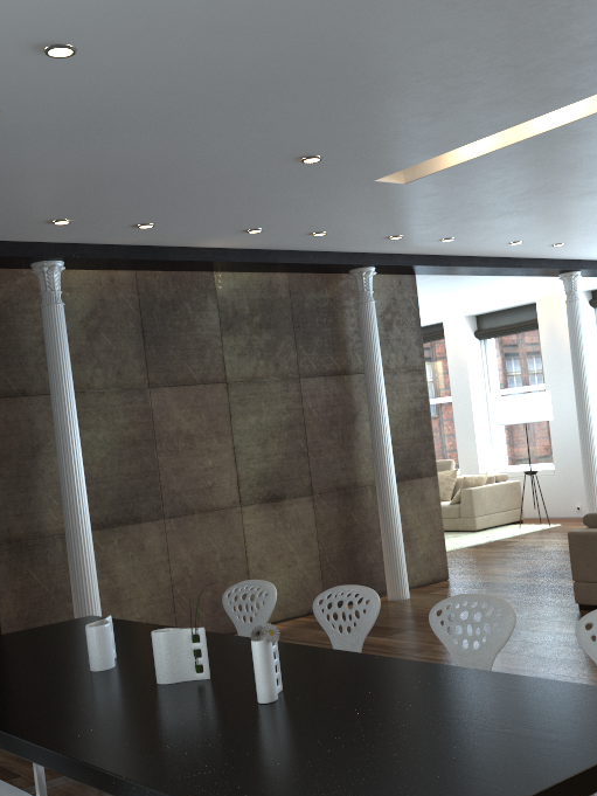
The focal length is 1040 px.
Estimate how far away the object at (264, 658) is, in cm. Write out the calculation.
Opposite edges: (264, 623), (269, 703)
Actual size ≈ 24.1 cm
Size in the image = √((269 - 264)² + (703 - 623)²) = 80 px
Distance = focal length × actual size / size in the image = 1040 × 24.1 / 80 = 313.3 cm
